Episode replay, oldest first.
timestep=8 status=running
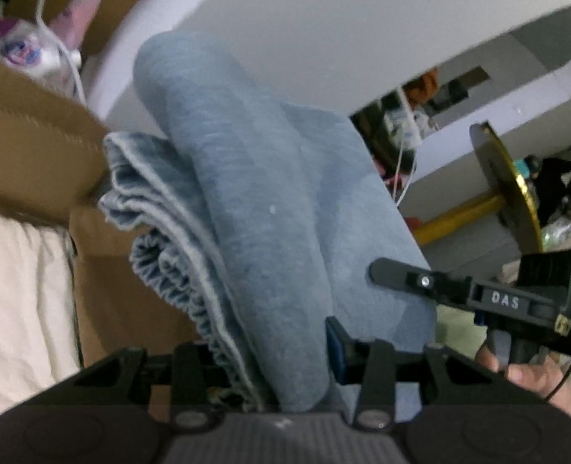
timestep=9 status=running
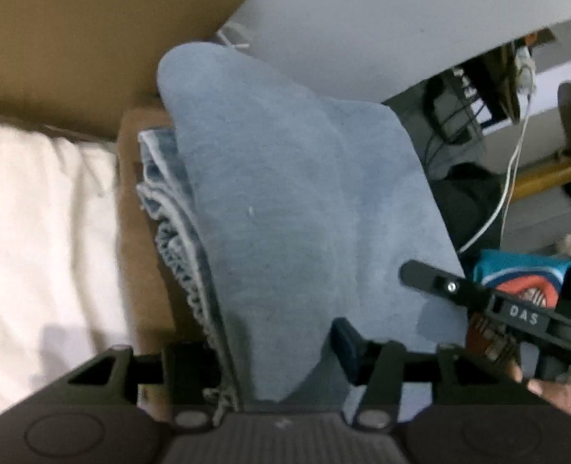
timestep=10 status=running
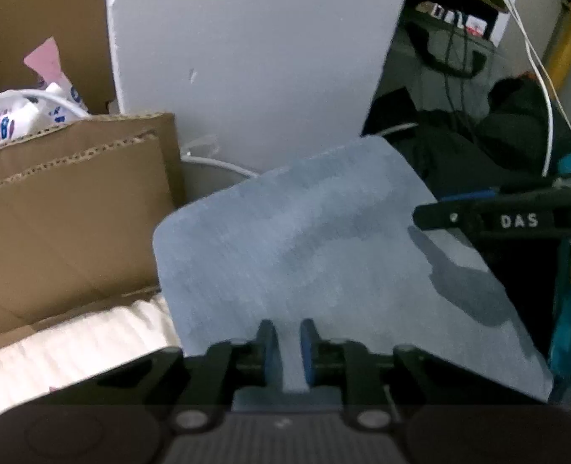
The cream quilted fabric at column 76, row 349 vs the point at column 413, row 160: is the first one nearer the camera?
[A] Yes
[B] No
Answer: A
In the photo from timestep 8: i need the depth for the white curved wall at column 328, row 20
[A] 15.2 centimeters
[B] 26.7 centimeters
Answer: B
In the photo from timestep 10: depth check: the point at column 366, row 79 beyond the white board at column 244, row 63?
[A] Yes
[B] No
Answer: A
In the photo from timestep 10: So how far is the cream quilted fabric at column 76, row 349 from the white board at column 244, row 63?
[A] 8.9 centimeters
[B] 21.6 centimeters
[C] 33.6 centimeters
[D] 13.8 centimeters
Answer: C
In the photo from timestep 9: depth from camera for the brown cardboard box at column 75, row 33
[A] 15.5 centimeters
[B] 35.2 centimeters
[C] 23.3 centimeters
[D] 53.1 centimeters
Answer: A
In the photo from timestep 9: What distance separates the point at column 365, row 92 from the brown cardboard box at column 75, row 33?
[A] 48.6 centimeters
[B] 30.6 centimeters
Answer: B
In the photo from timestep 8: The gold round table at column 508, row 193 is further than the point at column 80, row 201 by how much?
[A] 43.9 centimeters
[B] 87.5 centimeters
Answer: A
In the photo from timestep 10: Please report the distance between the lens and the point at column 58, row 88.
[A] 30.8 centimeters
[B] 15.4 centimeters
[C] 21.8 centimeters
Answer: C
